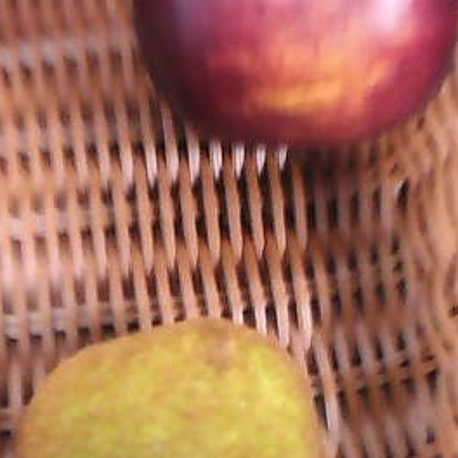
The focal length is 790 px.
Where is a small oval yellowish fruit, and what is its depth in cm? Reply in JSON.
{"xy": [294, 30], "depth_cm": 13.9}
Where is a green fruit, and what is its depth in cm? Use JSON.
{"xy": [169, 446], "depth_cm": 10.9}
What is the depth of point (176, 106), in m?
0.166
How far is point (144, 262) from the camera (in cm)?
18.4
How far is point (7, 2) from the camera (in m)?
0.195
